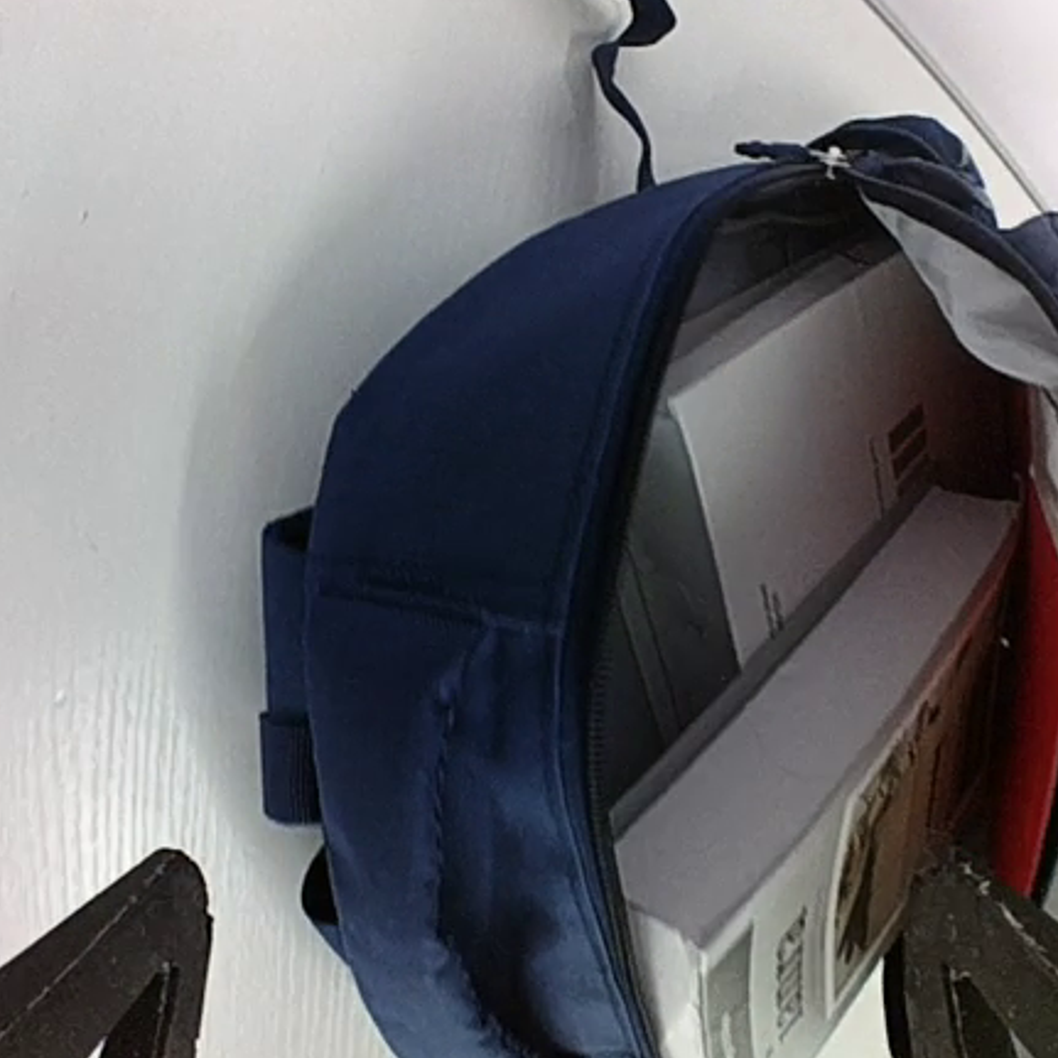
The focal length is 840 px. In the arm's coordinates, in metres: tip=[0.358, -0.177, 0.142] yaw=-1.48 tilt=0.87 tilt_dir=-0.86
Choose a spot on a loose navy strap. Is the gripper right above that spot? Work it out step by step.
Loose navy strap: at (654, 15)
Where the gripper would land: (195, 690)
Gap right in the picture ≈ 0.155 m
Gap up in the picture ≈ 0.234 m
Picture right, in the arm's axes = (cos(yaw), sin(yaw)) = (cos(-1.48), sin(-1.48)) = (0.091, -0.996)
Picture up, in the arm's axes = (-sin(yaw), cos(yaw)) = (0.996, 0.091)
Move = gap right * picture right + gap up * picture up = 0.155 * (0.091, -0.996) + 0.234 * (0.996, 0.091) = (0.247, -0.133) m
New position = tip + move = (0.358, -0.177) + (0.247, -0.133) = (0.605, -0.310) m
Length of the move = sqrt(0.247^2 + (-0.133)^2) = 0.281 m
Lined up (within 0.02 m)? 0.281 >= 0.02, so no
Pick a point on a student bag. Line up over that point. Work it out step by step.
Student bag: at (467, 641)
Where the gripper would land: (195, 690)
Gap right in the picture ≈ 0.020 m
Gap up in the picture ≈ 0.025 m
Picture right, in the arm's axes = (cos(yaw), sin(yaw)) = (cos(-1.48), sin(-1.48)) = (0.091, -0.996)
Picture up, in the arm's axes = (-sin(yaw), cos(yaw)) = (0.996, 0.091)
Move = gap right * picture right + gap up * picture up = 0.020 * (0.091, -0.996) + 0.025 * (0.996, 0.091) = (0.027, -0.018) m
New position = tip + move = (0.358, -0.177) + (0.027, -0.018) = (0.385, -0.195) m
Length of the move = sqrt(0.027^2 + (-0.018)^2) = 0.032 m
Already lined up (within 0.02 m)? 0.032 >= 0.02, so no
